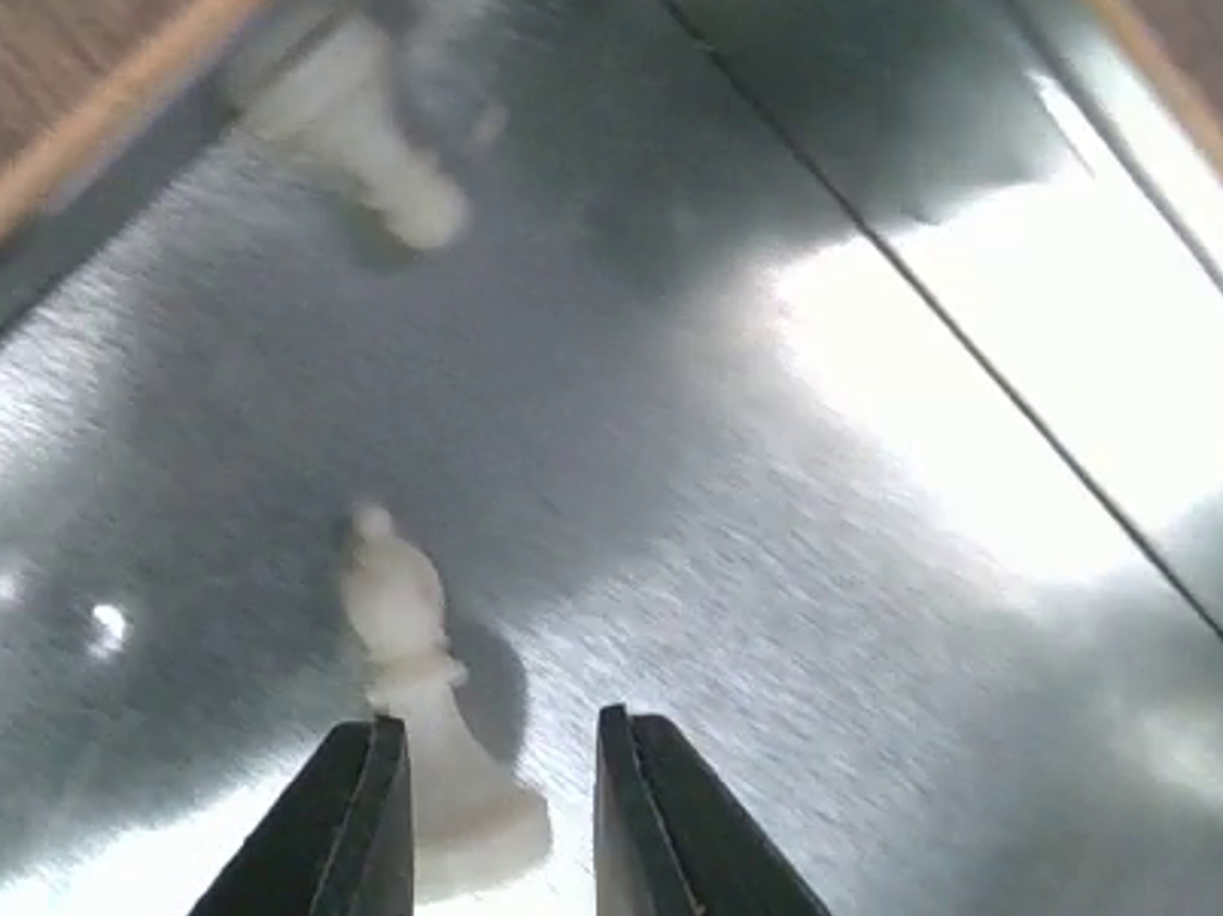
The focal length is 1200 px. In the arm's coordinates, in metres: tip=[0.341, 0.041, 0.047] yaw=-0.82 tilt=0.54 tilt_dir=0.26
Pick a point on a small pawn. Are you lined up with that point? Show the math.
Small pawn: pixel (482, 832)
Going straight down, the gripper lands at: (415, 687)
Error right in the picture ≈ 0.008 m
Error up in the picture ≈ -0.017 m
Picture right, in the arm's axes = (cos(yaw), sin(yaw)) = (cos(-0.82), sin(-0.82)) = (0.682, -0.731)
Picture up, in the arm's axes = (-sin(yaw), cos(yaw)) = (0.731, 0.682)
Move = error right × picture right + error up × picture up = 0.008 × (0.682, -0.731) + (-0.017) × (0.731, 0.682) = (-0.007, -0.017) m
Goal = tip + move = (0.341, 0.041) + (-0.007, -0.017) = (0.334, 0.024) m
Distance to move = √((-0.007)² + (-0.017)²) = 0.018 m
Lined up (within 0.02 m)? 0.018 < 0.02, so yes
